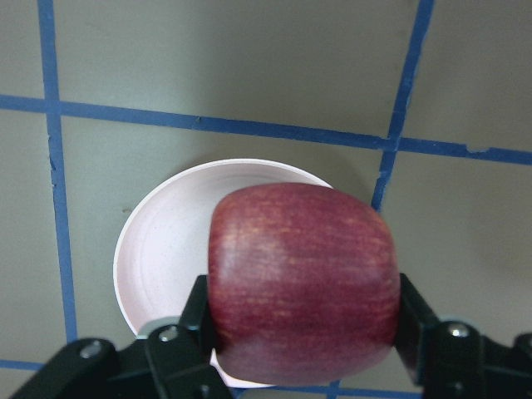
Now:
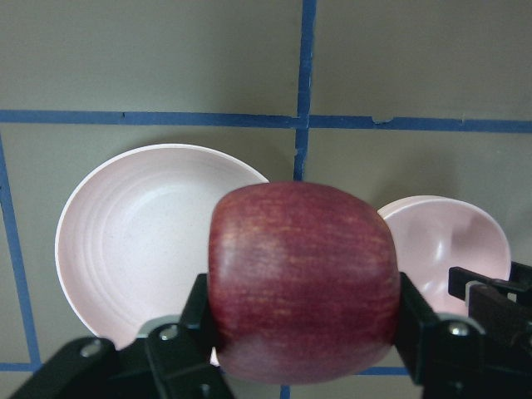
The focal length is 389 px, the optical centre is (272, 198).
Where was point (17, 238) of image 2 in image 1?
[67, 238]
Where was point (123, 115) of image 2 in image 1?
[198, 119]
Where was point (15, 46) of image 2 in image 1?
[88, 34]
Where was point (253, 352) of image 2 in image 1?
moved
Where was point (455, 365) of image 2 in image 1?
on the gripper
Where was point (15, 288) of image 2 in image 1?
[60, 289]
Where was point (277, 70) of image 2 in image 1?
[373, 86]
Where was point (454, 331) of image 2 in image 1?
on the gripper
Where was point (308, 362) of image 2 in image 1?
moved
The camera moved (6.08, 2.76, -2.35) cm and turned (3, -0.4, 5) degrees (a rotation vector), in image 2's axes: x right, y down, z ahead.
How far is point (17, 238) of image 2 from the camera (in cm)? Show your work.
Match in image 1: (67, 238)
Lens distortion: small
Corrected for the turn = (67, 238) rotated by (-3, 0.4, -5) degrees = (74, 276)
Shift in x = 74 - 17 = 57 px
Pixels from centre = 74 - 272 = -198 px
Depth = (focal length * move right - pixels from centre * move ahead) / shift = (389 * 6.08 - (-198) * (-2.35)) / 57 = (2365.12 - 465.3) / 57 = 1899.82 / 57 = 33.3 cm
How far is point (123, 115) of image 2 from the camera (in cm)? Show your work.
Match in image 1: (198, 119)
Lens distortion: small
Corrected for the turn = (198, 119) rotated by (-3, 0.4, -5) degrees = (196, 147)
Shift in x = 196 - 123 = 73 px
Pixels from centre = 196 - 272 = -76 px
Depth = (focal length * move right - pixels from centre * move ahead) / shift = (389 * 6.08 - (-76) * (-2.35)) / 73 = (2365.12 - 178.6) / 73 = 2186.52 / 73 = 30.0 cm
